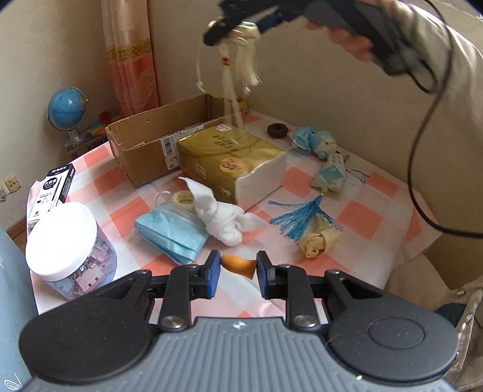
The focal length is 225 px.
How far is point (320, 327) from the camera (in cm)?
5.8
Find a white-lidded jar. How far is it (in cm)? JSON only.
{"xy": [66, 238], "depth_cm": 17.6}
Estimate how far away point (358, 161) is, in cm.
38.2
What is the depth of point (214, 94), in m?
0.627
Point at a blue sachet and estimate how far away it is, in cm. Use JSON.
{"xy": [330, 175], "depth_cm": 31.3}
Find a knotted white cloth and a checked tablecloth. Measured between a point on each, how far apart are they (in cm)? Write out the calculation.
Knotted white cloth: pixel (225, 218), depth: about 23.3 cm
Checked tablecloth: pixel (371, 193), depth: about 31.4 cm
Gap in the image plane: about 22.8 cm
Depth gap = 31.4 - 23.3 = 8.1 cm
Distance = sqrt(gap in the image plane^2 + depth gap^2) = sqrt(22.8^2 + 8.1^2) = 24.2 cm
